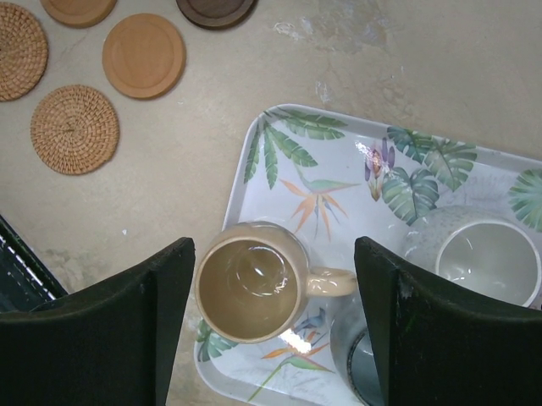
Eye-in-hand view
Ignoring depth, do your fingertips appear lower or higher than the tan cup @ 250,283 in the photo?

Higher.

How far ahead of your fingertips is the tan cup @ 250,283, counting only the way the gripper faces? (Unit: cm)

7.0 cm.

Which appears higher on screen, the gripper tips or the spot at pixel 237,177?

The spot at pixel 237,177.

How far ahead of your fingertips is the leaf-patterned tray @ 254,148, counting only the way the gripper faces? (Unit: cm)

18.1 cm.

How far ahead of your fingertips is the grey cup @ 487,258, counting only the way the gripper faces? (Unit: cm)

7.6 cm.

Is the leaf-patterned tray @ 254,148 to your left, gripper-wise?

Yes.

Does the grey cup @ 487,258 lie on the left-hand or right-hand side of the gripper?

Right.

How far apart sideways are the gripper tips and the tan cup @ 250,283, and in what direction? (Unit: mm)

Left 26 mm.

